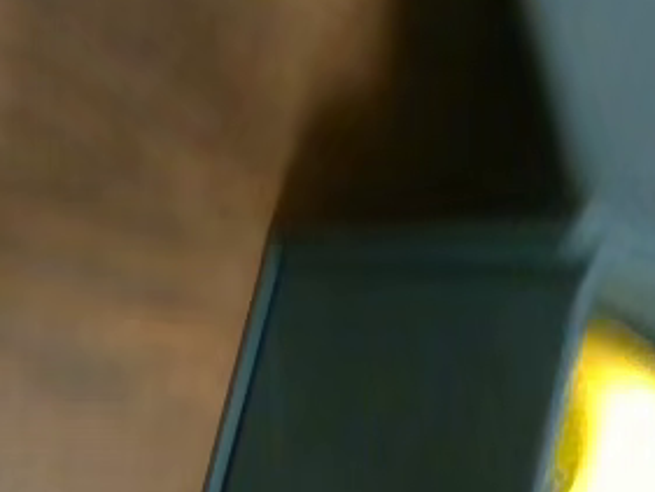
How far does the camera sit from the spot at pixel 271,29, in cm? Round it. 17 cm.
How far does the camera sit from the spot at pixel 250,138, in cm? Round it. 17 cm.
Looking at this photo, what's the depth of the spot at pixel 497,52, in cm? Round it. 21 cm.
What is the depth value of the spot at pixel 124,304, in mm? 153 mm.
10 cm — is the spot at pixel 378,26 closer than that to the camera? No.
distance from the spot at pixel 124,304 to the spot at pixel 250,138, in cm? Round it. 5 cm.
